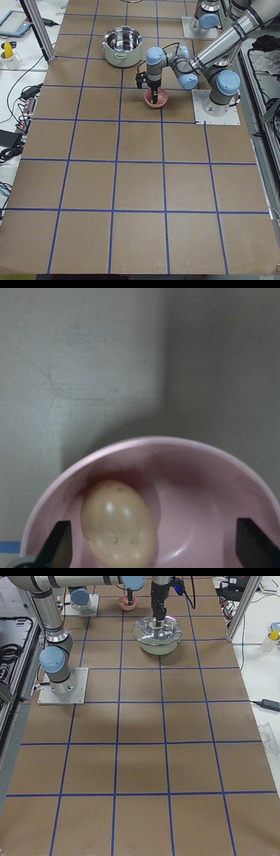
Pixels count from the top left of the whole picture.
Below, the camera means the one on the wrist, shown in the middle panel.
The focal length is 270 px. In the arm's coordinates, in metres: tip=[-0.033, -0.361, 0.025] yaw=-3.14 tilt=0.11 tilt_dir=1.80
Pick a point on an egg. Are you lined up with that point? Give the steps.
Egg: pixel (118, 523)
Spot straight below the gripper: (151, 525)
Error right in the picture ~ -0.020 m
Error up in the picture ~ 0.006 m
Picture right, in the arm's axes = (cos(yaw), sin(yaw)) = (cos(-3.14), sin(-3.14)) = (-1.000, -0.002)
Picture up, in the arm's axes = (-sin(yaw), cos(yaw)) = (0.002, -1.000)
Move = error right * picture right + error up * picture up = -0.020 * (-1.000, -0.002) + 0.006 * (0.002, -1.000) = (0.020, -0.006) m
Goal = tip + move = (-0.033, -0.361) + (0.020, -0.006) = (-0.013, -0.367) m
Distance to move = sqrt(0.020**2 + (-0.006)**2) = 0.021 m
Lined up (within 0.02 m)? 0.021 >= 0.02, so no
